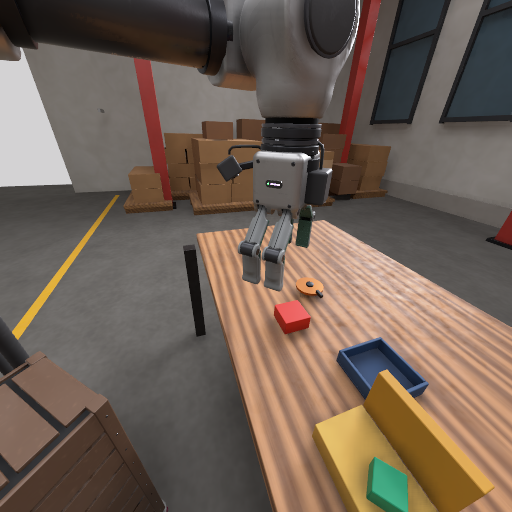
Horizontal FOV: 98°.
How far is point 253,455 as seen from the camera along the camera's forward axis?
1.06 m

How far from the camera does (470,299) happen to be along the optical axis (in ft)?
6.98

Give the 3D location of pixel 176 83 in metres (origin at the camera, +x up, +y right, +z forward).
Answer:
(3.757, -1.732, 4.814)

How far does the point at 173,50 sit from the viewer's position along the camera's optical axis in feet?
0.66

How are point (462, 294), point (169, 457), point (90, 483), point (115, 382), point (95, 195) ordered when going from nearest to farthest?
point (90, 483) < point (169, 457) < point (115, 382) < point (462, 294) < point (95, 195)

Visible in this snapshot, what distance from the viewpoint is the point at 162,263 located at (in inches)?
99.98

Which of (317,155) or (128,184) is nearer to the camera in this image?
(317,155)

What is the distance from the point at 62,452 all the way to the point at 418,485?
625mm

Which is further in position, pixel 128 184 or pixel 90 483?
pixel 128 184

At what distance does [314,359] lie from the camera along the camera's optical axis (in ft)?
2.09

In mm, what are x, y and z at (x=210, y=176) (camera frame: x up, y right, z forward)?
(1391, -796, 3868)

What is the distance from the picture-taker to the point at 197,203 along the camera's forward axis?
410.0 centimetres

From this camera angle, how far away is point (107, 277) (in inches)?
89.49

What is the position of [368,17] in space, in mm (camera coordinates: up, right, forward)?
(4408, 2079, 4085)

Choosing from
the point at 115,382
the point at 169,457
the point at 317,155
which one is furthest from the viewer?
the point at 115,382

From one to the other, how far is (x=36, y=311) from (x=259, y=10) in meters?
2.53

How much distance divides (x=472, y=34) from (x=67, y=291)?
7.08 m

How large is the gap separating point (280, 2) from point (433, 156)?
624.1cm

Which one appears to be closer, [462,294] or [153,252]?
[462,294]

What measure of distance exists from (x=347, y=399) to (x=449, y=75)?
6407 mm

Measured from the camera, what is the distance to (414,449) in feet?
1.24

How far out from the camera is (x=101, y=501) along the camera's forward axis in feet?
1.67

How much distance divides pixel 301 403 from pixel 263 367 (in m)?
0.13
